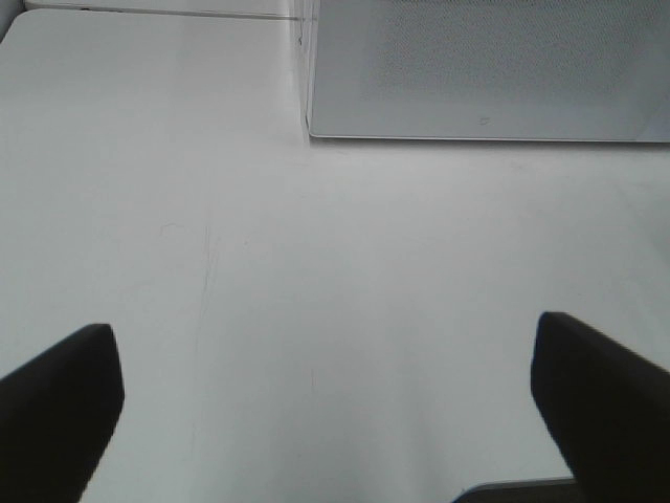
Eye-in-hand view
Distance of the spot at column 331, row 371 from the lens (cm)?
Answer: ~38 centimeters
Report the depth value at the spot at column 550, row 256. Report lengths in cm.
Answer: ~47 centimeters
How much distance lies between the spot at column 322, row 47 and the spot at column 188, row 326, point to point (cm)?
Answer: ~26 centimeters
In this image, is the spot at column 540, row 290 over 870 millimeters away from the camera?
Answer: no
